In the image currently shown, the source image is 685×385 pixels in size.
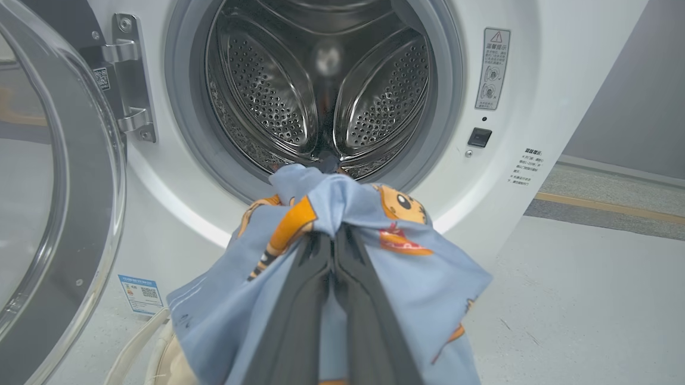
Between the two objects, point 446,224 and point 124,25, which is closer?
point 124,25

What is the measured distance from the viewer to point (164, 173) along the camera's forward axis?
370 millimetres

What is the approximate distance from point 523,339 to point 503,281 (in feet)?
0.603

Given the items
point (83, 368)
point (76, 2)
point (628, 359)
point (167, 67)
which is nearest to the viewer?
point (76, 2)

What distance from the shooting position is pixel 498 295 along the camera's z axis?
2.582 feet

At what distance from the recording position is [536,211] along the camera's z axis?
1.159 meters

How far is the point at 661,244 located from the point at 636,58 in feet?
2.592

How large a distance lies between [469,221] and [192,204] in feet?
1.236

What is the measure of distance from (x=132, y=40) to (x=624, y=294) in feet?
4.381

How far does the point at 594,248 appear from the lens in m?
1.063

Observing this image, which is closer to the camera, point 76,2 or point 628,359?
point 76,2

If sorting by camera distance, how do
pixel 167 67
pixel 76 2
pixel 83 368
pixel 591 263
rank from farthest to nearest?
1. pixel 591 263
2. pixel 83 368
3. pixel 167 67
4. pixel 76 2

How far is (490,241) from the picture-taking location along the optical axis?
1.335 ft

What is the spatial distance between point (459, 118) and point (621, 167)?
166.0 cm

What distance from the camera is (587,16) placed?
0.842 ft

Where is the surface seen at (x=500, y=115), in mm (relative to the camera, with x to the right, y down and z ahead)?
(177, -86, 323)

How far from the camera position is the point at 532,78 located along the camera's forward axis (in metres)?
0.291

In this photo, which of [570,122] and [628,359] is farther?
[628,359]

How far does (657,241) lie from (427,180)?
151.9 cm

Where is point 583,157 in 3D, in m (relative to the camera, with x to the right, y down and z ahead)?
(1.174, -0.169, 1.379)

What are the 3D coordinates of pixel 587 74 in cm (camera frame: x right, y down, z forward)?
(24.8, -12.0, 28.4)

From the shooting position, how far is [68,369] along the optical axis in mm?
467

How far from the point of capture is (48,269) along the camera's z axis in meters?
0.230
